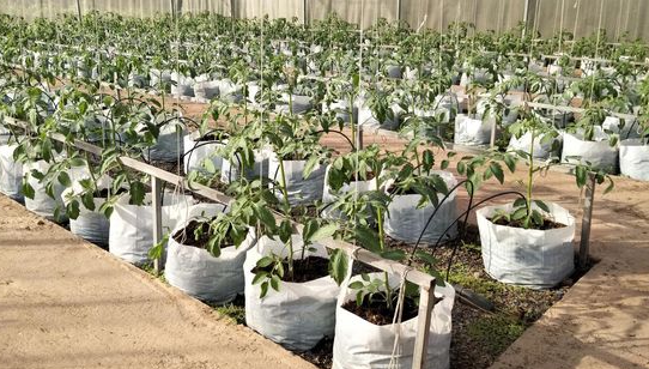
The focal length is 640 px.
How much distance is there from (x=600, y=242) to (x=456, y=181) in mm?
928

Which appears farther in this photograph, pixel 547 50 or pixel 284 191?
pixel 547 50

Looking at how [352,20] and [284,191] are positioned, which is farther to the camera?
[352,20]

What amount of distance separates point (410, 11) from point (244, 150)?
1053 cm

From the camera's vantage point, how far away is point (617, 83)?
5.14 meters

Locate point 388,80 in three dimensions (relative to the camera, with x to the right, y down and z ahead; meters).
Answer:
(0.58, -0.95, 5.83)

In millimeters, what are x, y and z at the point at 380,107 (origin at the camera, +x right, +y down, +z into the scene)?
(279, -387, 3199)

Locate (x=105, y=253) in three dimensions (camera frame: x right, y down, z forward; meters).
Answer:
(-1.13, 0.36, 3.27)

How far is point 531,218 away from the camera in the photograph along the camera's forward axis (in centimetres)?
312

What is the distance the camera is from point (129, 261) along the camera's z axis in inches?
126

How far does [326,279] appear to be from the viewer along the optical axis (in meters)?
2.46

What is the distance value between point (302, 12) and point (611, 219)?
1069cm

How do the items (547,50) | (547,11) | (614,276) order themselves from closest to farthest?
(614,276) → (547,50) → (547,11)

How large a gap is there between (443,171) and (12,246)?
98.1 inches

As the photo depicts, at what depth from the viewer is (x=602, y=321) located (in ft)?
8.82

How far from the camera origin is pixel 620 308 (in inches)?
110

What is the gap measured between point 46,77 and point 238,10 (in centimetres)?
1043

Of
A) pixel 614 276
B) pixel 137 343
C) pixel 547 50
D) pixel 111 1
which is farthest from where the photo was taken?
pixel 111 1

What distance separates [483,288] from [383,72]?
3707mm

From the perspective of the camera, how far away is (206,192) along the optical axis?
286 centimetres

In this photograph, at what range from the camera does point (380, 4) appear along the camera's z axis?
12539 millimetres

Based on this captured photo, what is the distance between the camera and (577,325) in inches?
105

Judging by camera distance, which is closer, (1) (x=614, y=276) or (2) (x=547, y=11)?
(1) (x=614, y=276)
